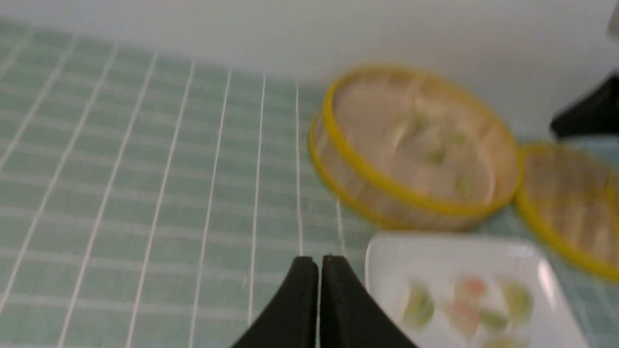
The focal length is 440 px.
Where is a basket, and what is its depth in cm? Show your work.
Location: (358, 138)
Edge pixels: (324, 101), (504, 205)
Size in pixels = √((504 - 324)² + (205 - 101)²) = 208 px
Real size ≈ 24.3 cm
Distance = focal length × real size / size in pixels = 440 × 24.3 / 208 = 51.4 cm
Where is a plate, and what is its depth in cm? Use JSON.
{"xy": [467, 291], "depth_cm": 47.7}
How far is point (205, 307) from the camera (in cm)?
38.5
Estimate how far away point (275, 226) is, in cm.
46.3
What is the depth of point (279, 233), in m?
0.459
